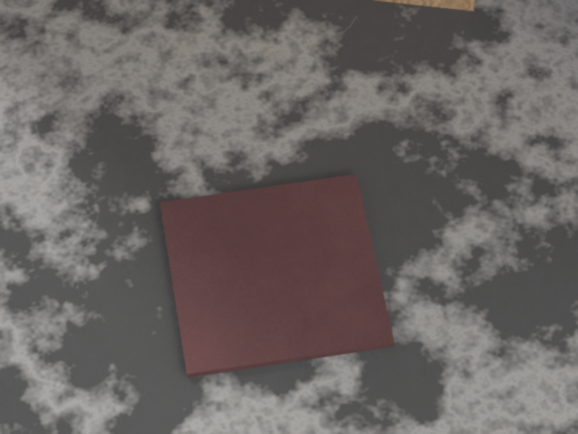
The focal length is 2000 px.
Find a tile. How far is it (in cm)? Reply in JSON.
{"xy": [275, 276], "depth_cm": 72.8}
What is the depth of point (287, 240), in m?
0.737
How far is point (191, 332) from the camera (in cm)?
71.5
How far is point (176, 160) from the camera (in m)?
0.762
